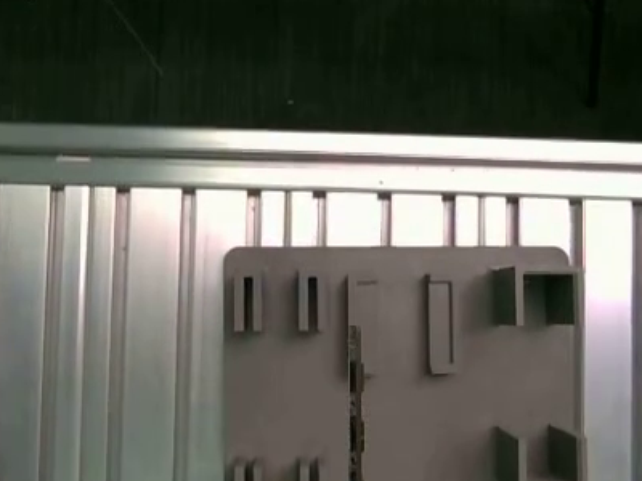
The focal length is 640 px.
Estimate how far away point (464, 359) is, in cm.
37.6
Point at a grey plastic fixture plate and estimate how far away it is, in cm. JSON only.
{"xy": [474, 443], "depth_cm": 37.4}
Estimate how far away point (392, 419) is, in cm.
37.4
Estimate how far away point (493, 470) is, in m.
0.374
